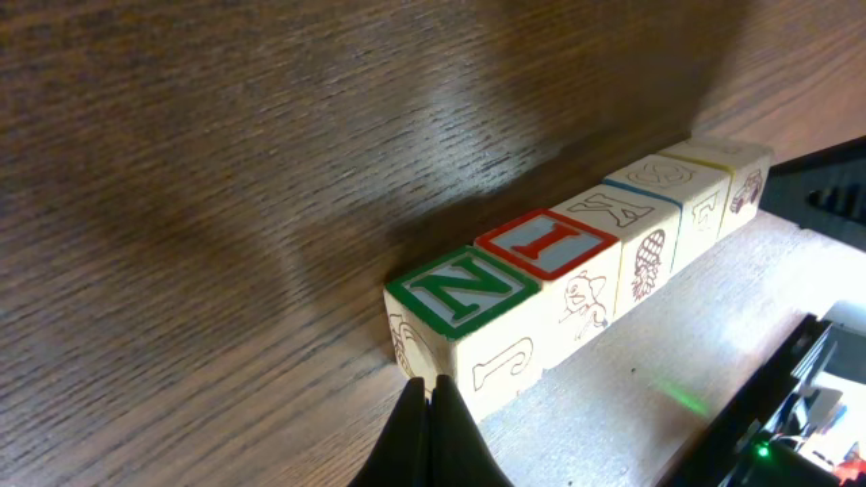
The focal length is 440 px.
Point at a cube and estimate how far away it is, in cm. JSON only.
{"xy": [744, 160], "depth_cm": 15.6}
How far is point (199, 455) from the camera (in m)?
0.101
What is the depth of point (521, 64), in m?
0.116
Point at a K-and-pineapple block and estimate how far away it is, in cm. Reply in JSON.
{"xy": [636, 217], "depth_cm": 13.1}
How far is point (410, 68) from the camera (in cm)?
9.8
